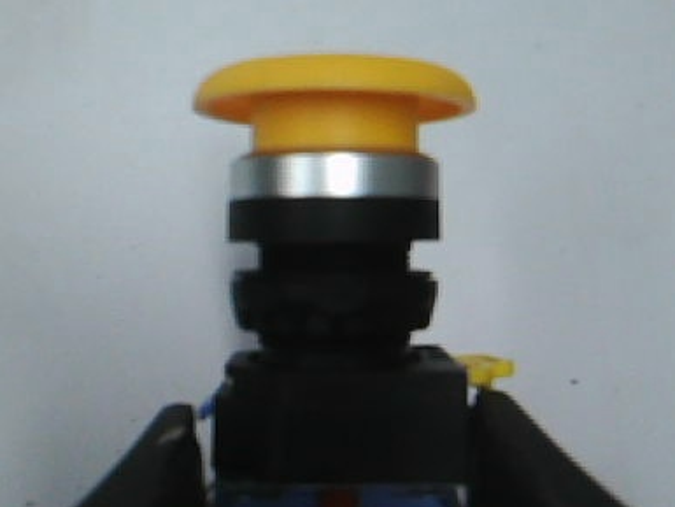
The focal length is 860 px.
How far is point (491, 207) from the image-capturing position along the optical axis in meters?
0.199

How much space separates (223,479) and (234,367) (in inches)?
0.52

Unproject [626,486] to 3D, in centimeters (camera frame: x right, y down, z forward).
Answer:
(6.7, 5.4, 20.3)

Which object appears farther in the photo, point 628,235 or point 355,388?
point 628,235

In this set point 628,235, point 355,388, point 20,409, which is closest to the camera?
point 355,388

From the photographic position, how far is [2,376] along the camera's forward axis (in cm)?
17.7

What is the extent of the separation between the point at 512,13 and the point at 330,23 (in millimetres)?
43

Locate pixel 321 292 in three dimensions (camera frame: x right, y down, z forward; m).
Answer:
(-0.002, 0.005, 0.104)

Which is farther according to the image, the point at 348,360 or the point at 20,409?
the point at 20,409

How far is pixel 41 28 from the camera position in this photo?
180 mm

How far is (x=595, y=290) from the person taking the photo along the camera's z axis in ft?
0.667

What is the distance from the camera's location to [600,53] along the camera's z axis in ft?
0.670

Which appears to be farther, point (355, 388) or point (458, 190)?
point (458, 190)

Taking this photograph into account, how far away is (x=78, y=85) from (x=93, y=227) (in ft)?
0.099

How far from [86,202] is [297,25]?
2.36 inches

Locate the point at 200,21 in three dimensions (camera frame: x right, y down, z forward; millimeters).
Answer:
(-30, -50, 186)

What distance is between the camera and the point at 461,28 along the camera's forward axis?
0.649ft

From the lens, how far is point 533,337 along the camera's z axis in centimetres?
20.0

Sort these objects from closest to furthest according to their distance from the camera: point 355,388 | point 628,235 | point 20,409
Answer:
point 355,388, point 20,409, point 628,235

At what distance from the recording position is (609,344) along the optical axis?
20.3 cm

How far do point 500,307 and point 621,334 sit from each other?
0.030 metres

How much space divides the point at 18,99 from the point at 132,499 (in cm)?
11.6

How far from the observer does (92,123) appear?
18.1 centimetres
